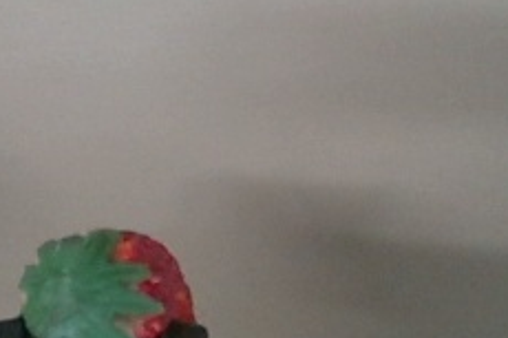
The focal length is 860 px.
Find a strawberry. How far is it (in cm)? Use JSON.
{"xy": [102, 288], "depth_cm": 15.9}
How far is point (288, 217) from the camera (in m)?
0.256
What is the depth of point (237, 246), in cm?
26.1
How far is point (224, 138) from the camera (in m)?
0.256
